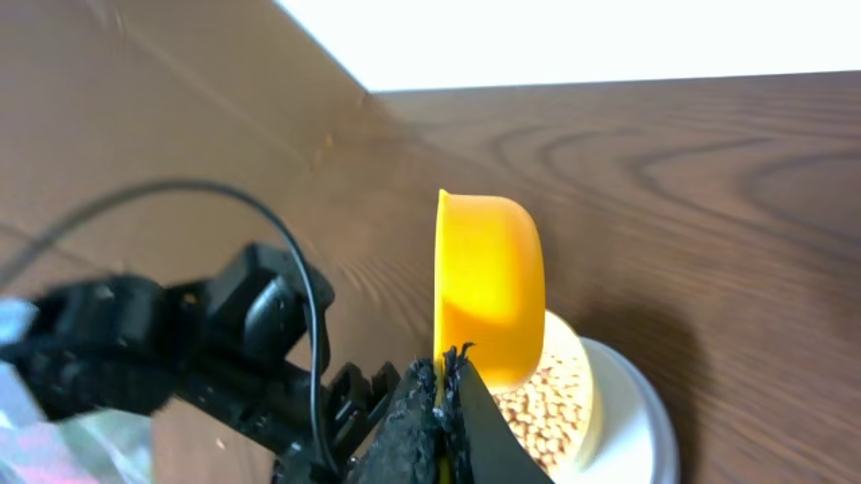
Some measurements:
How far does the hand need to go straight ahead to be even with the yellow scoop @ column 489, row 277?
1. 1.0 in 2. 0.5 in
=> 1. 1.0 in
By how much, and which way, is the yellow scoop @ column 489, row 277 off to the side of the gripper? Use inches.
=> right: 0.6 in
